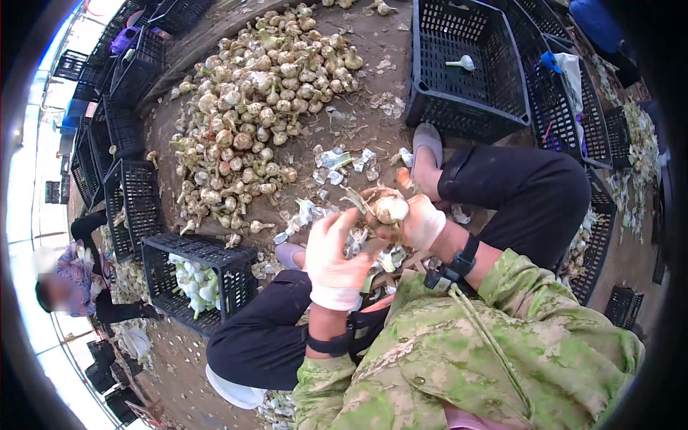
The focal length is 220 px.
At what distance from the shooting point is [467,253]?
0.280 metres

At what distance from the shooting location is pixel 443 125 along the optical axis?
0.555 m

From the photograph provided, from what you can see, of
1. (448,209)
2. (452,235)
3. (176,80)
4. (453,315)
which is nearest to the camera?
(453,315)

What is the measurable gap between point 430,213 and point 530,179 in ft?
0.596

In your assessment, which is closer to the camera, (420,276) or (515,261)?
(515,261)

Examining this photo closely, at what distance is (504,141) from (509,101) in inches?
5.83

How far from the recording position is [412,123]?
1.806 feet

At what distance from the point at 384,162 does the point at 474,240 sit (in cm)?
40.6

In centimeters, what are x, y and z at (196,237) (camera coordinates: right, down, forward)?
(-58.8, 8.9, 74.7)

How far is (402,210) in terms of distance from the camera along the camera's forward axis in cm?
29.5

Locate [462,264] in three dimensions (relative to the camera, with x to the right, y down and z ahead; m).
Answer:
(0.178, 0.071, 0.282)

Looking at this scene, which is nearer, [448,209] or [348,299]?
[348,299]

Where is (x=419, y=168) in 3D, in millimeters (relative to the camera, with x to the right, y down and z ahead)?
(201, -122, 531)

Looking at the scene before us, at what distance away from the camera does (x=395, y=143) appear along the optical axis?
0.629 m

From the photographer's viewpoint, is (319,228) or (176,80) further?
(176,80)

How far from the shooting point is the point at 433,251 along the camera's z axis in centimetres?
31.0

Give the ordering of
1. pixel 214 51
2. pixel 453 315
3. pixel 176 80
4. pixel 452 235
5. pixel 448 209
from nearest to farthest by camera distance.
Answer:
pixel 453 315 → pixel 452 235 → pixel 448 209 → pixel 214 51 → pixel 176 80

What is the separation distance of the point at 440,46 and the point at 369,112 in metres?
0.382

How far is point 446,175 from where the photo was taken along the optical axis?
441mm

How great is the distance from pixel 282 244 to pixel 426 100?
0.594m

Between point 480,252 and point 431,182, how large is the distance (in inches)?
10.24

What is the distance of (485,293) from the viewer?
0.263m

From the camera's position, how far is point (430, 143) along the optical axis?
53.6cm
